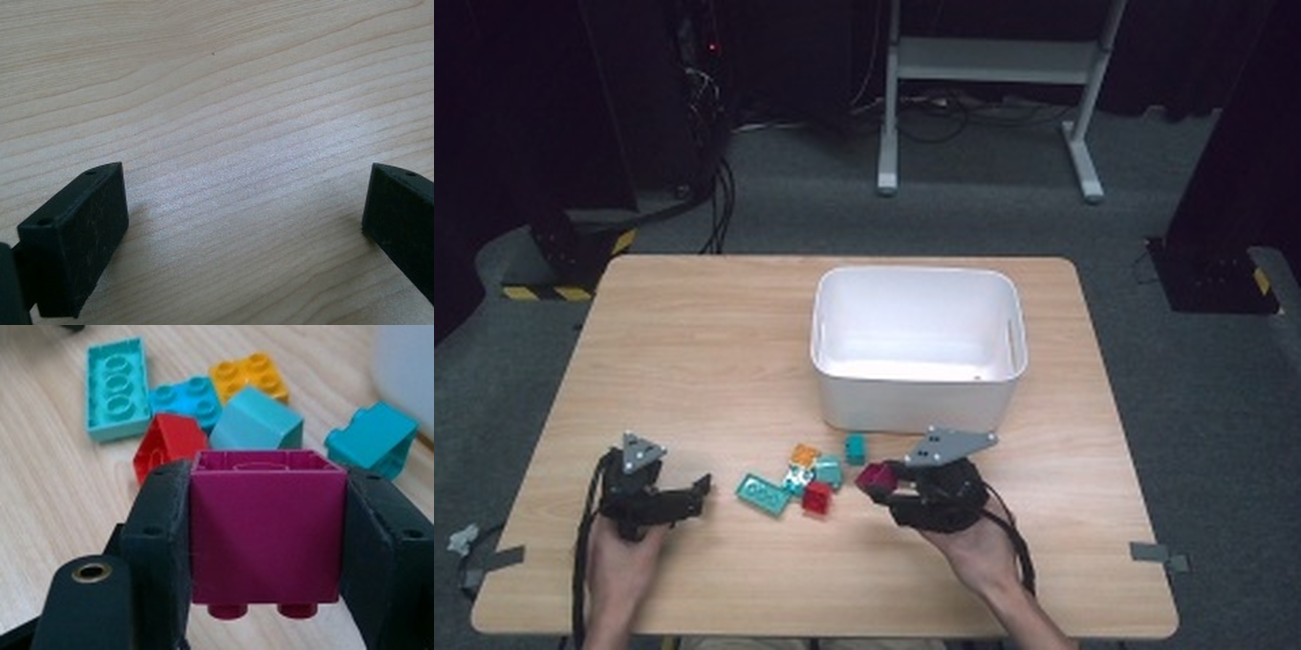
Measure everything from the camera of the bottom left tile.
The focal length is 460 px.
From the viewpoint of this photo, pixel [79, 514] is twenty-one centimetres away.
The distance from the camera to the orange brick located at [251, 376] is twenty-two centimetres.
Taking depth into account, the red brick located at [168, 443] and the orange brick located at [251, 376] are six centimetres apart.
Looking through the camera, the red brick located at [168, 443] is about eighteen centimetres away.
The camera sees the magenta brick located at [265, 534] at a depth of nine centimetres.
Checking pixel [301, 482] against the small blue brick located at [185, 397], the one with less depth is pixel [301, 482].
